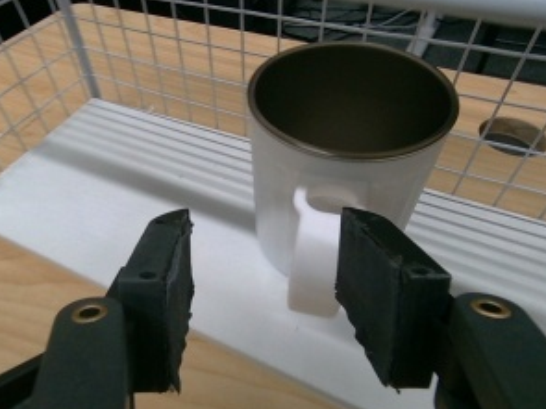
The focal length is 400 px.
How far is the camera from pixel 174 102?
0.366 metres

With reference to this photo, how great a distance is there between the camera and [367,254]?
0.088m

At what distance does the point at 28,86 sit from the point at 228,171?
10.39 inches

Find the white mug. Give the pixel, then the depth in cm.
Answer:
[345, 163], 14.6 cm

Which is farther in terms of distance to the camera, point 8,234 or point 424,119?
point 8,234

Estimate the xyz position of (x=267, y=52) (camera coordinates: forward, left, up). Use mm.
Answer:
(428, 7, 160)

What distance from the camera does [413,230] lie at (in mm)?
253

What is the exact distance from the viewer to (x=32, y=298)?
9.11 inches

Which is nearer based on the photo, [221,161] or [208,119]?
[221,161]

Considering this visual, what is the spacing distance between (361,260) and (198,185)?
0.654 ft

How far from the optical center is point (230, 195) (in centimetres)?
26.9

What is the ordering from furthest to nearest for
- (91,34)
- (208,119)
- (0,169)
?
(91,34) > (208,119) > (0,169)

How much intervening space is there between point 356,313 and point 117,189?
0.727 feet

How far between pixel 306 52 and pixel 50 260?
19.1cm

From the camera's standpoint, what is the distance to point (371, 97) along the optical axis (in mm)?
213

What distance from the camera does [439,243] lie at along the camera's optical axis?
24.8cm

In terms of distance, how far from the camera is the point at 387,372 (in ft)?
0.260

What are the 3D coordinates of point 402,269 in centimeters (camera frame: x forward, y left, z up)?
(7.4, -2.3, -1.2)
